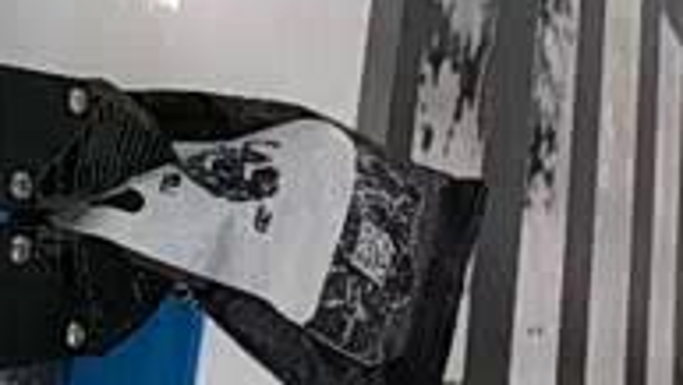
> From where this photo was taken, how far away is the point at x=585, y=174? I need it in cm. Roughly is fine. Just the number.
312
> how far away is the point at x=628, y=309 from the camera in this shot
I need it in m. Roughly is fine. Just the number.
3.55
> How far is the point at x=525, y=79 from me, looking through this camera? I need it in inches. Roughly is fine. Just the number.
104
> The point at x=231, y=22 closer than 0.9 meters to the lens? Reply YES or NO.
YES
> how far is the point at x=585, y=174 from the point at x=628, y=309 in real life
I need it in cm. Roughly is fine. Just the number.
85
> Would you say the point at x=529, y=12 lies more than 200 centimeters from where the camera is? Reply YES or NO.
YES
